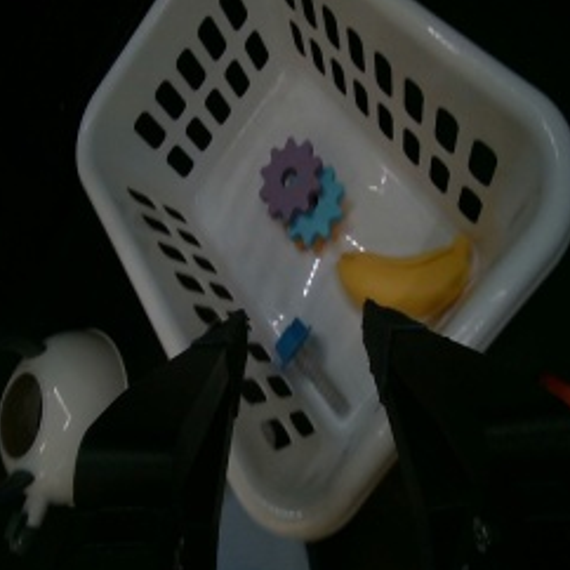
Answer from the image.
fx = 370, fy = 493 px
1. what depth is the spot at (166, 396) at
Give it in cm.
8.6 cm
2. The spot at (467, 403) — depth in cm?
7.7 cm
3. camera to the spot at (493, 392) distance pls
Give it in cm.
7.9 cm
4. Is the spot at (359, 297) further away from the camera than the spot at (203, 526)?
yes
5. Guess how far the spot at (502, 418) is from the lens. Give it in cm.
7.2 cm
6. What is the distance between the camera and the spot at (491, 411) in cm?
7.4 cm
